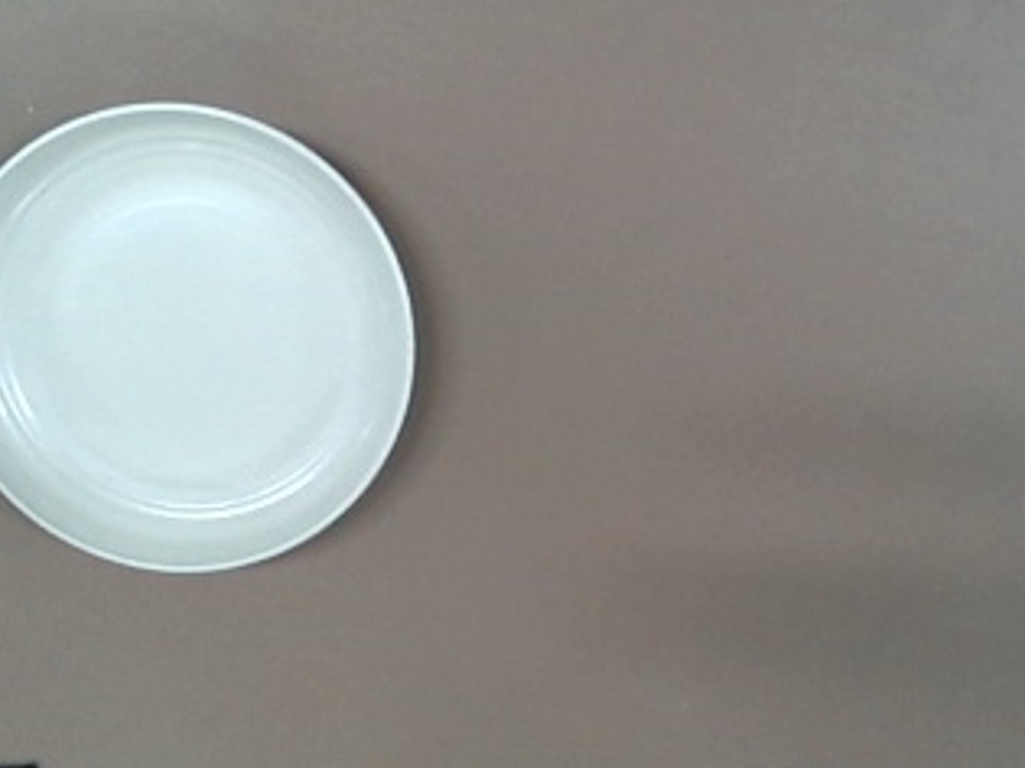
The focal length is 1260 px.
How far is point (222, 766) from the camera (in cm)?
58.6
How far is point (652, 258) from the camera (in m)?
0.542
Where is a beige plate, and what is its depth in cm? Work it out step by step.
Location: (180, 336)
Edge pixels: (175, 105), (175, 571)
Span in pixels = 571 - 105 = 466 px
Actual span ≈ 20.0 cm
Depth = focal length × actual span / span in pixels = 1260 × 20.0 / 466 = 54.1 cm
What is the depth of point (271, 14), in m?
0.520
